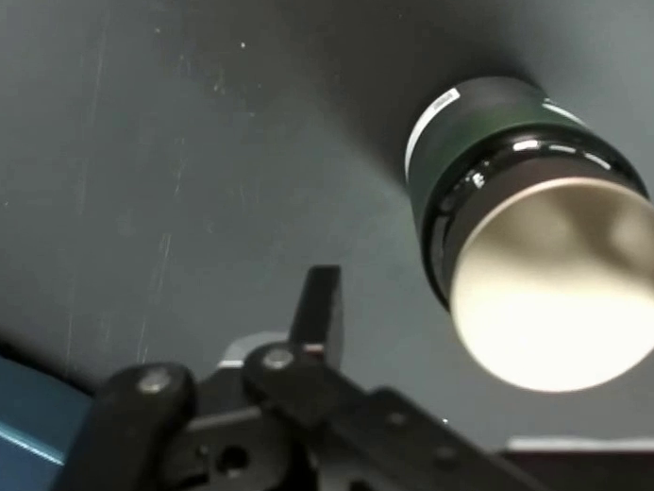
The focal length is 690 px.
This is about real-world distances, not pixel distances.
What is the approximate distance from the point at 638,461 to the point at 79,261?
23.9cm

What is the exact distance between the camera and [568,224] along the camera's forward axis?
148 millimetres

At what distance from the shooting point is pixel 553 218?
148mm

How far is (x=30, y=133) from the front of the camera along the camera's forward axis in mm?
266

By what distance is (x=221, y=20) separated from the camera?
0.808 feet

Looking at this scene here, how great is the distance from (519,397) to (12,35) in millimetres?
246

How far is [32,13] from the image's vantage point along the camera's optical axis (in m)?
0.25

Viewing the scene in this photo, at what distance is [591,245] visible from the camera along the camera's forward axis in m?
0.15

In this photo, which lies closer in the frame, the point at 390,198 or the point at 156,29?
the point at 156,29

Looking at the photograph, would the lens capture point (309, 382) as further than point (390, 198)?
No

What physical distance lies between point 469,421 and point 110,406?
233 mm

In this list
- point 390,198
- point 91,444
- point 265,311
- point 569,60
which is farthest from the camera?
point 265,311

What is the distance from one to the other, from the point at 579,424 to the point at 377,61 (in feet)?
0.61

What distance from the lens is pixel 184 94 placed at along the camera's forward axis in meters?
0.26

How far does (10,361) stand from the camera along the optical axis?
0.982 feet

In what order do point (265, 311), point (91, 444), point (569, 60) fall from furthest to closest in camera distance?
point (265, 311), point (569, 60), point (91, 444)

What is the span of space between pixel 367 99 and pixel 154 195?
0.295 feet

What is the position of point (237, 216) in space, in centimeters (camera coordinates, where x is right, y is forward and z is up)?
(-3.4, 27.5, 1.1)

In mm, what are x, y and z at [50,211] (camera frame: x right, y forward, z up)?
(-105, 278, 13)

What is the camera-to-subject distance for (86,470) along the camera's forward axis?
0.304 feet

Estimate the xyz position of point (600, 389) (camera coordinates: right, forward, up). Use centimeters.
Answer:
(12.3, 30.2, -6.5)

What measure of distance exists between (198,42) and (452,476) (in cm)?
20.4

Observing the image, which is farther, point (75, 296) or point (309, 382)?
point (75, 296)
